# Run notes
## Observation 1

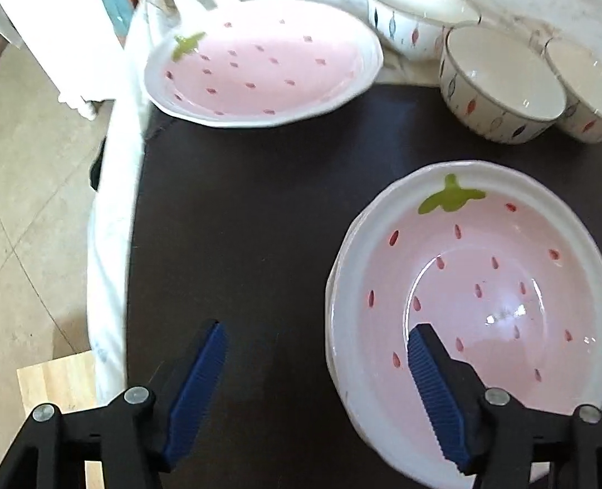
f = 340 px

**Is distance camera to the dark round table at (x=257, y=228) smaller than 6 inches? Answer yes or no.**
no

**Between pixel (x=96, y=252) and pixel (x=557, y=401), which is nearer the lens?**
pixel (x=557, y=401)

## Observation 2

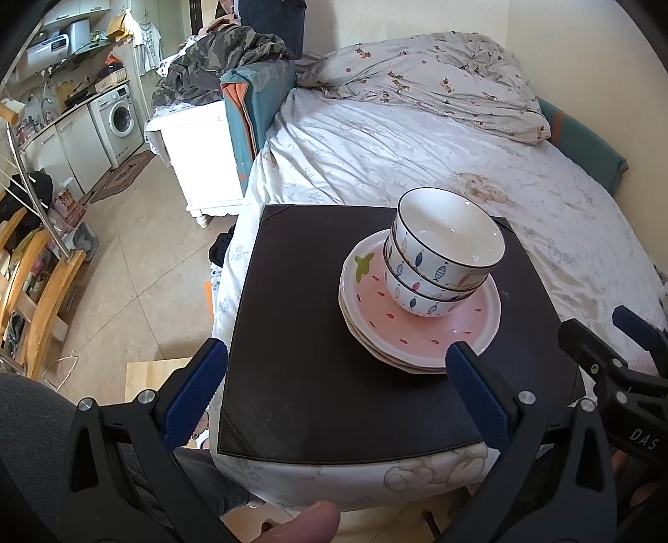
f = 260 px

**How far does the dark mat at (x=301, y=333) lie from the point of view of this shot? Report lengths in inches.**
11.4 inches

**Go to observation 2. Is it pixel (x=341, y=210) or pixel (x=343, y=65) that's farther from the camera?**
pixel (x=343, y=65)

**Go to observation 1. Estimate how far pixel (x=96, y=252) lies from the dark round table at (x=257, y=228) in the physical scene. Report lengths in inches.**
5.1 inches

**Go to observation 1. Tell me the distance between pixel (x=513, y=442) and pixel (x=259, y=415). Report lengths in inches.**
6.1 inches

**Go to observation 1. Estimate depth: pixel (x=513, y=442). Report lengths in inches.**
2.2 inches

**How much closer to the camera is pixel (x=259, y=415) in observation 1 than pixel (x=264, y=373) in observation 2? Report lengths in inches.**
3.0 inches

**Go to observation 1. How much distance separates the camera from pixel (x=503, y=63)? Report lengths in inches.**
9.0 inches

